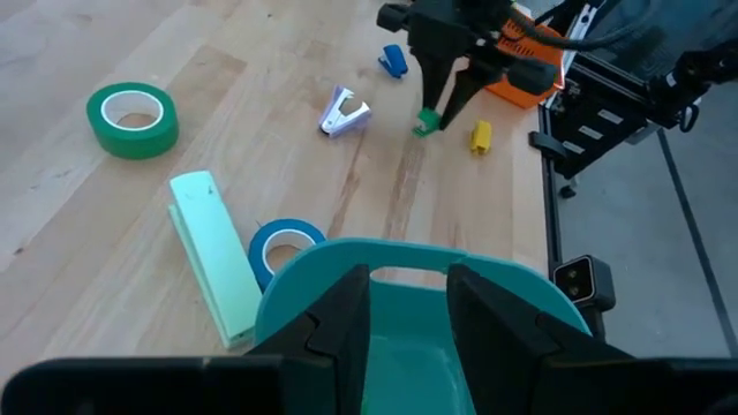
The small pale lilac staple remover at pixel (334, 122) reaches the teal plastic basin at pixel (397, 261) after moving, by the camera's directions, 51 millimetres to the right, 117 millimetres down and 174 millimetres back.
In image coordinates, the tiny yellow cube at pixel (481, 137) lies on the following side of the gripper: right.
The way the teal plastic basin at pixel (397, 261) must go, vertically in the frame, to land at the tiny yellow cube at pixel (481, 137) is up.
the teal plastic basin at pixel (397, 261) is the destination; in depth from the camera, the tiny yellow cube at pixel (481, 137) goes closer
